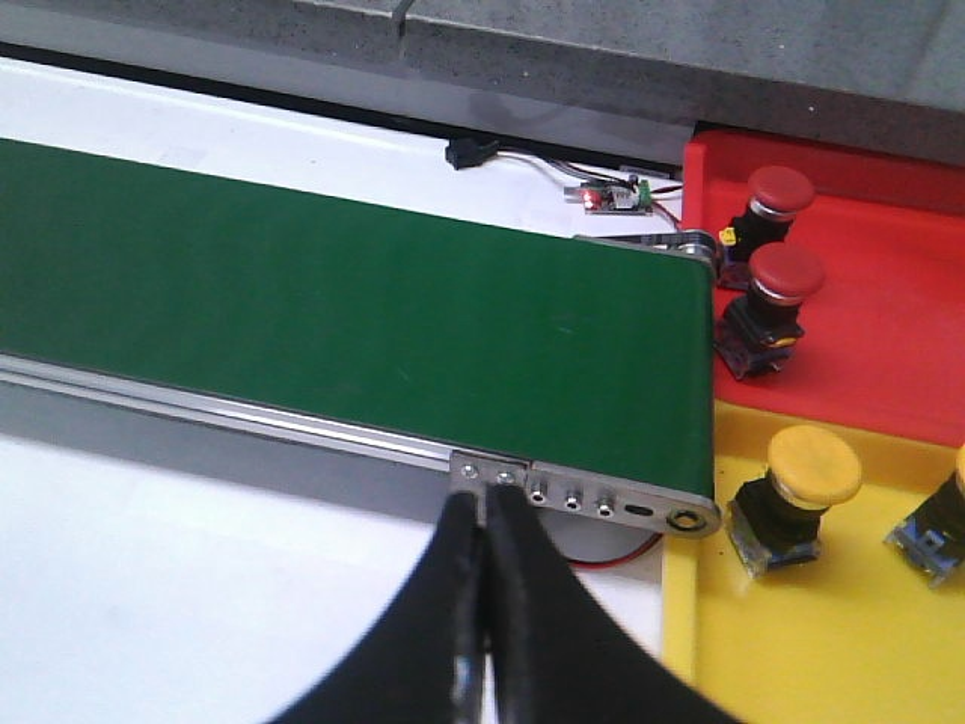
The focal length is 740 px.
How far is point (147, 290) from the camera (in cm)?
36.7
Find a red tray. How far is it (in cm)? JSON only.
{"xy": [879, 358], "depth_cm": 44.5}
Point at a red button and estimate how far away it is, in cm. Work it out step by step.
Position in the image: (778, 187)
Opposite edges: (753, 174), (811, 203)
Apparent span = sqrt((811 - 753)^2 + (203 - 174)^2) = 65 px
True span ≈ 3.6 cm
Distance = focal length * true span / apparent span = 740 * 3.6 / 65 = 41.0 cm
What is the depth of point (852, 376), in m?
0.435
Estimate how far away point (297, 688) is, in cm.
31.5
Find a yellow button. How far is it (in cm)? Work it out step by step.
Position in the image: (816, 466)
Opposite edges: (769, 466), (860, 466)
Apparent span = 860 - 769 = 91 px
True span ≈ 3.6 cm
Distance = focal length * true span / apparent span = 740 * 3.6 / 91 = 29.3 cm
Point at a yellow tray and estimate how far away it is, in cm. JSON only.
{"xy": [842, 637], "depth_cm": 33.5}
